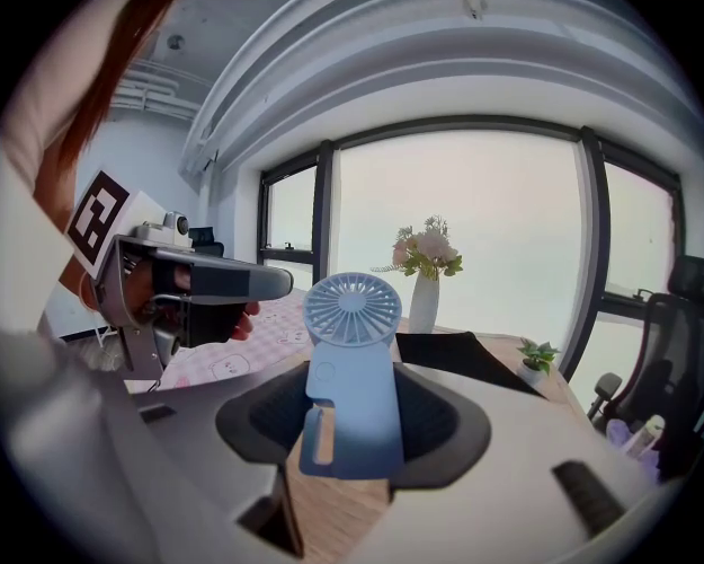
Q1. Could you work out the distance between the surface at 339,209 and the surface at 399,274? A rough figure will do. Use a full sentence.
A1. The direct distance between the surface at 339,209 and the surface at 399,274 works out to 26 inches.

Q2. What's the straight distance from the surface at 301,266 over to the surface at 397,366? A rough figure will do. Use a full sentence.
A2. Taking depth into account, the surface at 301,266 and the surface at 397,366 are 57 inches apart.

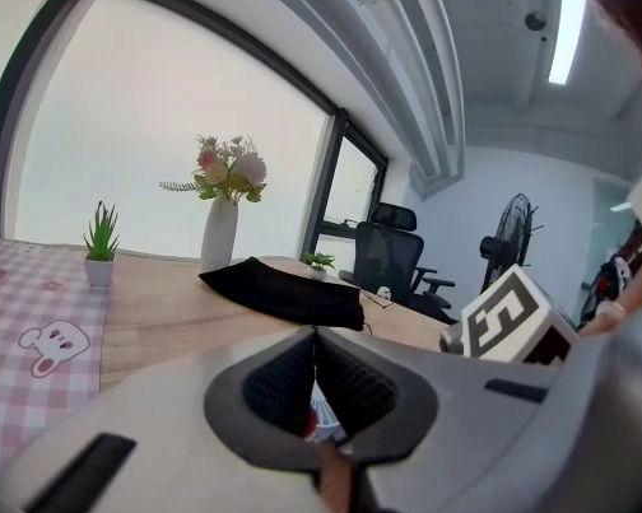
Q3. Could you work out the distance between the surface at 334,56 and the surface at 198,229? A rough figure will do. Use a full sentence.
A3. The direct distance between the surface at 334,56 and the surface at 198,229 works out to 45 inches.

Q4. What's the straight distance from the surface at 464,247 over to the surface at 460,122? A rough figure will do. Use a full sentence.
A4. Taking depth into account, the surface at 464,247 and the surface at 460,122 are 65 inches apart.

